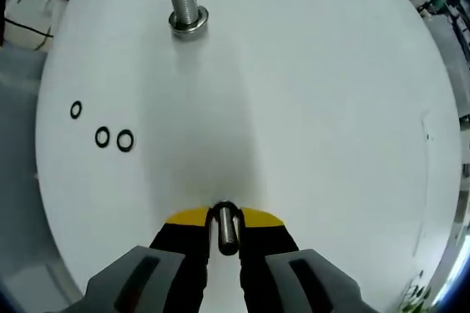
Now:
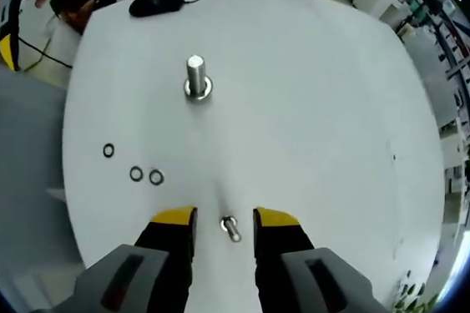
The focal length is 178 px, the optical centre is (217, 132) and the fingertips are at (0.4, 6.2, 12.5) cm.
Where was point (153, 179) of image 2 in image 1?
[122, 143]
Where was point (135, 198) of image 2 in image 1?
[102, 170]
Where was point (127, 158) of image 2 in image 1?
[95, 116]
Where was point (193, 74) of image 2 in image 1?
out of view
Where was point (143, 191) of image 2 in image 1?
[110, 161]
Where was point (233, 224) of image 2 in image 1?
[228, 215]
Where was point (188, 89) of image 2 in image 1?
[174, 21]
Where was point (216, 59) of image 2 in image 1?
[215, 4]
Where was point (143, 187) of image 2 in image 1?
[110, 155]
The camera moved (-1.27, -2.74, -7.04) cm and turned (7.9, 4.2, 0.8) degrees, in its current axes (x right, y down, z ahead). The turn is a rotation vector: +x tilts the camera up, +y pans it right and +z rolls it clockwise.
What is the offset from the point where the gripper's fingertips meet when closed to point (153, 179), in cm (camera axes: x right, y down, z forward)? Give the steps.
Match in image 1: (122, 143)
Lens distortion: large, but it has little effect on this depth
With the camera's turn undone = (122, 143) rotated by (-7.9, -4.2, -0.8) degrees = (103, 171)
Disparity in x = 103 - 153 = -50 px
Pixels from centre = 103 - 217 = -114 px
Depth = (focal length * move right - pixels from centre * move ahead) / disparity = (178 * (-1.27) - (-114) * (-7.04)) / (-50) = (-226.06 - 802.56) / (-50) = -1028.62 / (-50) = 20.6 cm
Right of the camera ~ -7.9 cm
Down from the camera ~ 5.9 cm
From the fingertips = (right, down, depth) - fingertips = (-7.9, 5.9, 20.6) - (0.4, 6.2, 12.5) = (-8.3, -0.3, 8.1) cm
Between the fingers? no
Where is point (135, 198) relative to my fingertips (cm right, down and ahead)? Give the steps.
Match in image 1: (102, 170)
Lens distortion: too large to triangulate
Depth by eye ~ 19.0 cm
Right of the camera ~ -10.0 cm
Down from the camera ~ 8.0 cm
From the fingertips = (right, down, depth) - fingertips = (-10.0, 8.0, 19.0) - (0.4, 6.2, 12.5) = (-10.4, 1.8, 6.5) cm
Between the fingers? no
